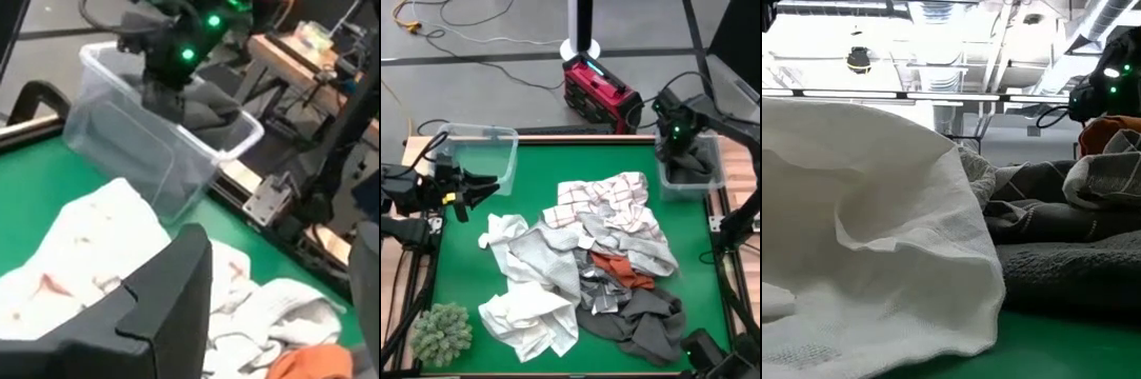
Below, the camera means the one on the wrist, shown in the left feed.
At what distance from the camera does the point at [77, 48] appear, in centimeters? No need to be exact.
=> Looks like 316 cm.
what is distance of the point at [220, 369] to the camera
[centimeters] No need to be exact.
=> The depth is 43 cm.
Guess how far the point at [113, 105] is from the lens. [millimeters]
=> Maybe 653 mm.
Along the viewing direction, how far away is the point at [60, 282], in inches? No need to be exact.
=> I'd say 18 in.
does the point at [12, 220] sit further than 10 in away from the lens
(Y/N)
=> Y
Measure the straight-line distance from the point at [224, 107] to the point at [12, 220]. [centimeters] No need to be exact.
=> Just about 35 cm.
